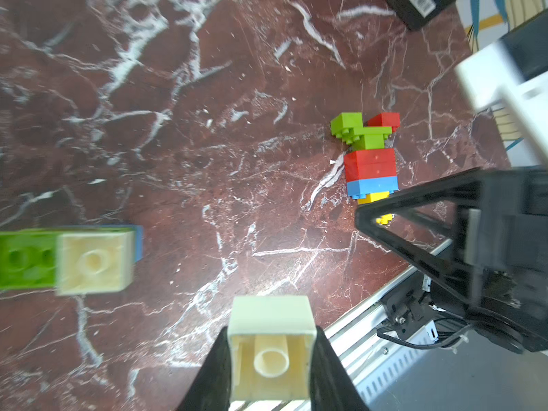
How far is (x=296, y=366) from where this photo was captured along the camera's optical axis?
0.08 meters

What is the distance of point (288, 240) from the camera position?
321 mm

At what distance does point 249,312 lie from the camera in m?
0.09

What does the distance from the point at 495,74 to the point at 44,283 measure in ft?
1.00

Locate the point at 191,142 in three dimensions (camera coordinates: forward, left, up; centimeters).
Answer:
(28.8, 10.4, 7.5)

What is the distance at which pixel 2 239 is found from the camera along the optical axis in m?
0.14

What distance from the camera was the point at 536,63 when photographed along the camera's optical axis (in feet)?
0.43

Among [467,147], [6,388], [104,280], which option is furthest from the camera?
[467,147]

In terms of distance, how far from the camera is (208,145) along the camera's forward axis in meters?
0.29

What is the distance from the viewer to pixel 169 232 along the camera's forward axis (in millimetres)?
279

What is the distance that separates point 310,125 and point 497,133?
15.50 inches

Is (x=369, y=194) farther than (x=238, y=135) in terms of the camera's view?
Yes

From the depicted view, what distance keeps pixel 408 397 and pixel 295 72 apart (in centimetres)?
49.4

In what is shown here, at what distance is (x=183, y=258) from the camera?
0.927 ft

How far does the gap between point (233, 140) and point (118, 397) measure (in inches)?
12.35

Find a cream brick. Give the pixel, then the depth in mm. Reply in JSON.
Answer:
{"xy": [270, 355], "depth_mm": 83}

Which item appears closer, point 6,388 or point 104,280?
point 104,280

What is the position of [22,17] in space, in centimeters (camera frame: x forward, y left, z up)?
(24.3, 27.1, 19.0)
